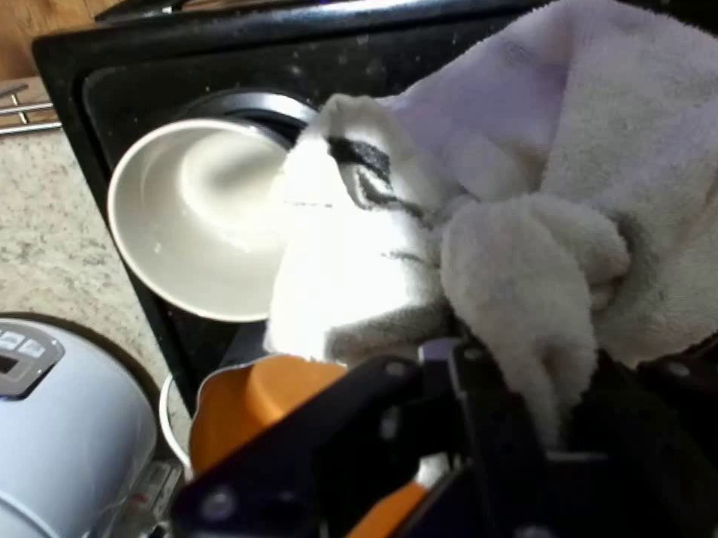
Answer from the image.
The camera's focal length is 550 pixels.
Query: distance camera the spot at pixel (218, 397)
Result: 420 mm
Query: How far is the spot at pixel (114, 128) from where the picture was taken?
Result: 454 mm
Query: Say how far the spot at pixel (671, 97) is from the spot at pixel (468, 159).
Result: 54 mm
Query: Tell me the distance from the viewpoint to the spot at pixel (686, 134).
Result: 130 mm
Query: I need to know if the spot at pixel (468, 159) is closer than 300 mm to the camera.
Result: yes
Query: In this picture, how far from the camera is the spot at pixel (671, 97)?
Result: 134 mm
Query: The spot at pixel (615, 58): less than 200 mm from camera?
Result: yes
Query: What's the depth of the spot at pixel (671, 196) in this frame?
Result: 129 mm
